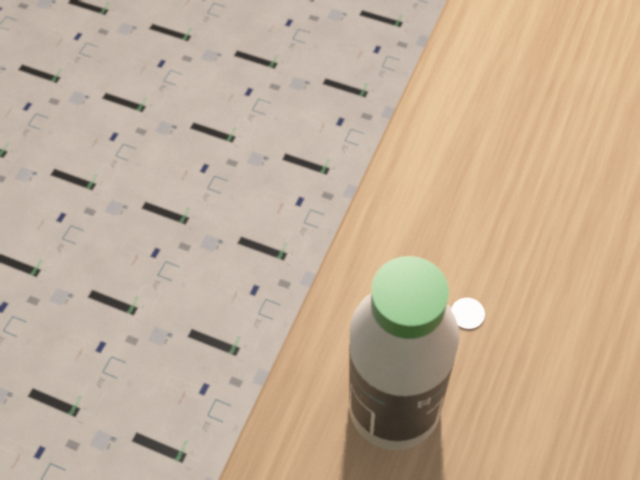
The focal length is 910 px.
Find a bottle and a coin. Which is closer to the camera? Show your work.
Bottle: at (401, 354), depth ≈ 36.5 cm
Coin: at (468, 313), depth ≈ 49.1 cm
Comparison: 36.5 < 49.1
Closer to the camera: bottle
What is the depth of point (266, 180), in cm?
136.9
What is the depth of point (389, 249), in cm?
51.4
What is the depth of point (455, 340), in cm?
38.0
